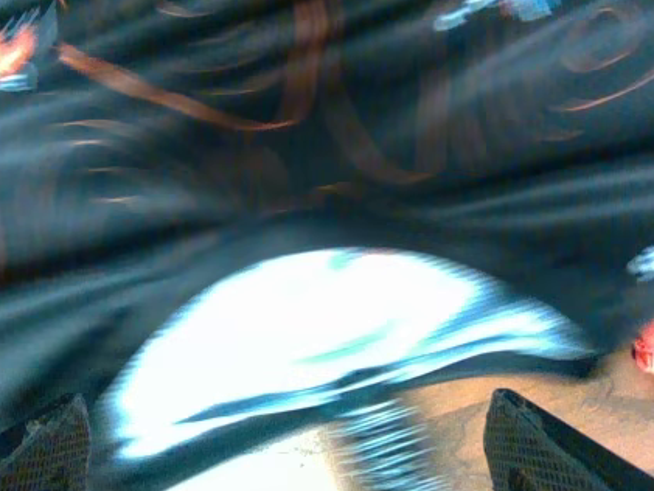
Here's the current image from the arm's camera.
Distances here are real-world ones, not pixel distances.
- the spot at column 468, row 372 distance from the spot at column 445, row 170: 3 inches.
- the spot at column 597, row 398 distance from the spot at column 376, row 384: 4 inches.
- the spot at column 606, row 103 distance from the spot at column 507, row 118: 2 inches.
- the spot at column 376, row 384 camera distance: 8 inches.
- the spot at column 606, row 103 depth (from camera): 9 inches.
- measured depth of the spot at column 445, row 170: 8 inches.
- the spot at column 426, row 272 depth estimate: 8 inches.
